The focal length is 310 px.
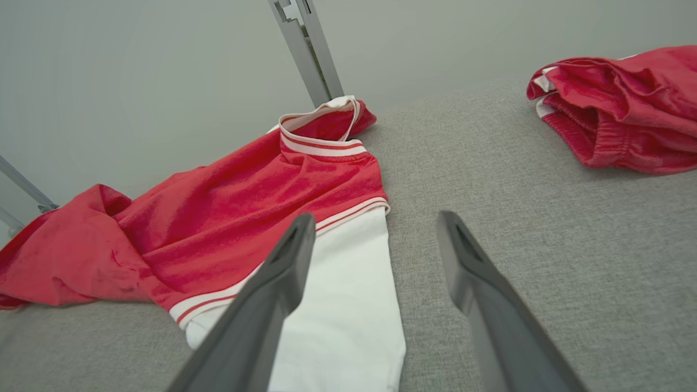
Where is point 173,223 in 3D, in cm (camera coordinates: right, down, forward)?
(-15.2, 2.4, 27.3)

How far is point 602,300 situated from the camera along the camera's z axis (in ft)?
0.46

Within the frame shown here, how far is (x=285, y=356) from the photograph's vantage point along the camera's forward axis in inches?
6.52

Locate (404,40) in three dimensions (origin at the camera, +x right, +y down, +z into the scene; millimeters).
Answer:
(114, -311, 603)

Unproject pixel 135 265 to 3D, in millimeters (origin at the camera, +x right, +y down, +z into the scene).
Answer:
(-162, 53, 238)

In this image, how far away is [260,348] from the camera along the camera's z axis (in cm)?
6.5

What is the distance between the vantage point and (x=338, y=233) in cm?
20.9

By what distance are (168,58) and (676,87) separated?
81.7 centimetres

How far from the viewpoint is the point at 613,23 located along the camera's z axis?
532mm

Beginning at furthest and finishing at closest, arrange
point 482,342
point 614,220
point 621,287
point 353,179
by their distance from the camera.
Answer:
point 353,179 → point 614,220 → point 621,287 → point 482,342

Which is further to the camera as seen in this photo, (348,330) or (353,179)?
(353,179)

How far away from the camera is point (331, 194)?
238 millimetres

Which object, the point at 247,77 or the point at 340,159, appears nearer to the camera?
the point at 340,159

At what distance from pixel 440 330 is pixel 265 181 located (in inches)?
7.37

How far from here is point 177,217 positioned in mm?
274

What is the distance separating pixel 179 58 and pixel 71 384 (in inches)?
25.83

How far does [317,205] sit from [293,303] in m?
0.15

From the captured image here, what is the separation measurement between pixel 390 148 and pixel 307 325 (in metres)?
0.18

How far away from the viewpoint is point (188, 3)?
1.984 ft

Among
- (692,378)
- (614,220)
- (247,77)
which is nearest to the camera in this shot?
(692,378)

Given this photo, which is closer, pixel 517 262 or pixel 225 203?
pixel 517 262

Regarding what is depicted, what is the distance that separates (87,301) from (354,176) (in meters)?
0.26

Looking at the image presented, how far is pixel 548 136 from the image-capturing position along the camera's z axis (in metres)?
0.24
